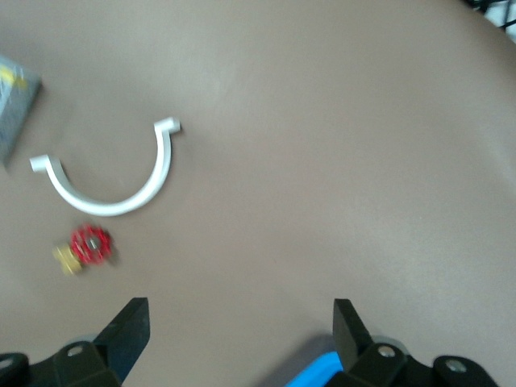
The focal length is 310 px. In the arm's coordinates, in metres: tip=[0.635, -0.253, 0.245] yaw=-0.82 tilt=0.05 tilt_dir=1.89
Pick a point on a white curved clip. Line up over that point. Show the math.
White curved clip: pixel (43, 163)
Spot straight below the gripper: (261, 231)
Gap right in the picture: about -0.278 m
Gap up in the picture: about 0.094 m
Picture right, in the arm's axes = (cos(yaw), sin(yaw)) = (cos(-0.82), sin(-0.82)) = (0.682, -0.731)
Picture up, in the arm's axes = (-sin(yaw), cos(yaw)) = (0.731, 0.682)
Move = gap right * picture right + gap up * picture up = -0.278 * (0.682, -0.731) + 0.094 * (0.731, 0.682) = (-0.121, 0.267) m
Goal = tip + move = (0.635, -0.253) + (-0.121, 0.267) = (0.514, 0.014) m
Distance to move = sqrt((-0.121)^2 + 0.267^2) = 0.293 m
Already lined up (within 0.02 m)? 0.293 >= 0.02, so no
